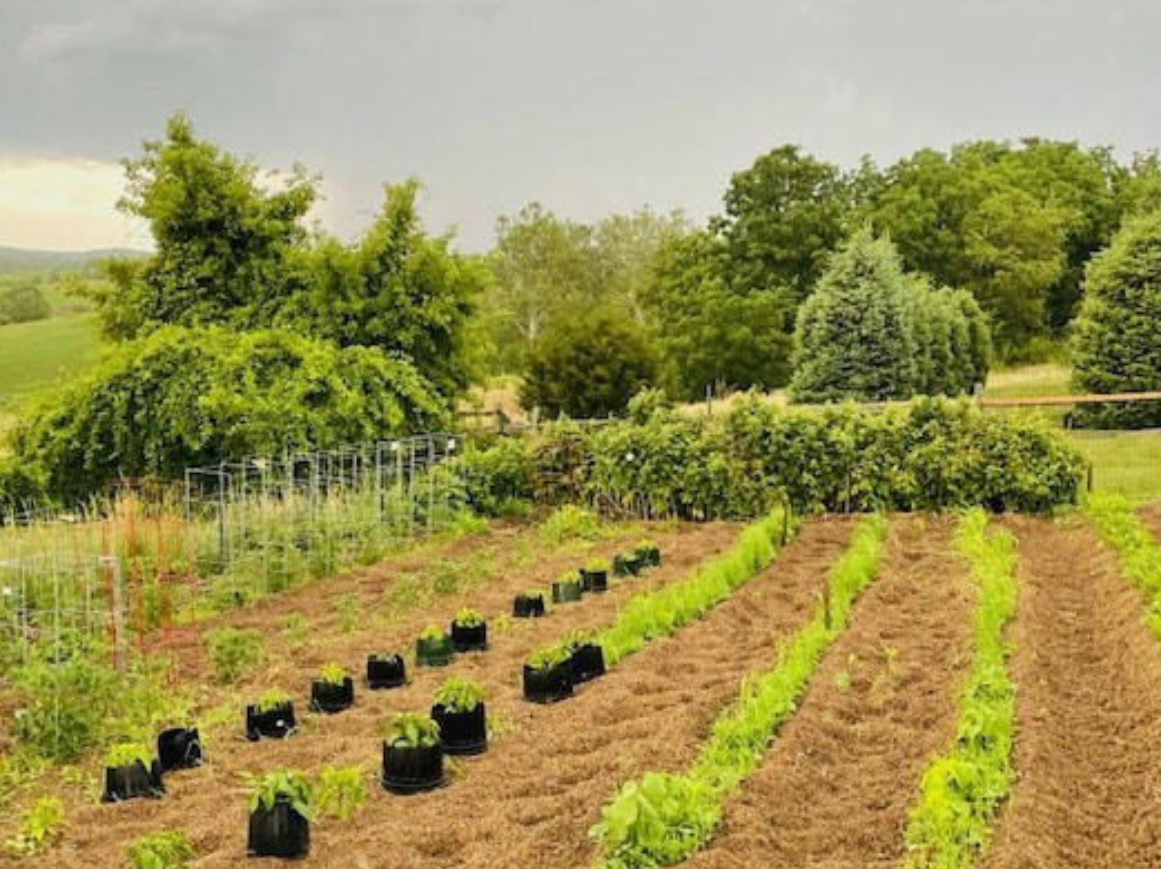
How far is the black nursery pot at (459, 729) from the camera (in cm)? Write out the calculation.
Edge pixels: (432, 720), (487, 720)
True span ~ 30.1 cm
Apparent span = 487 - 432 = 55 px
Focal length ~ 1320 px
Depth = focal length * true span / apparent span = 1320 * 30.1 / 55 = 722.4 cm
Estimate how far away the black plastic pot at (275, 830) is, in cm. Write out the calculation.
Edge pixels: (247, 831), (310, 831)
True span ~ 27.5 cm
Apparent span = 310 - 247 = 63 px
Depth = focal length * true span / apparent span = 1320 * 27.5 / 63 = 576.2 cm
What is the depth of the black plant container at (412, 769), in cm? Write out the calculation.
Edge pixels: (381, 769), (444, 769)
True span ~ 32.0 cm
Apparent span = 444 - 381 = 63 px
Depth = focal length * true span / apparent span = 1320 * 32.0 / 63 = 670.5 cm
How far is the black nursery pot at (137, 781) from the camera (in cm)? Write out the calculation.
Edge pixels: (102, 787), (165, 787)
True span ~ 32.1 cm
Apparent span = 165 - 102 = 63 px
Depth = focal length * true span / apparent span = 1320 * 32.1 / 63 = 672.6 cm
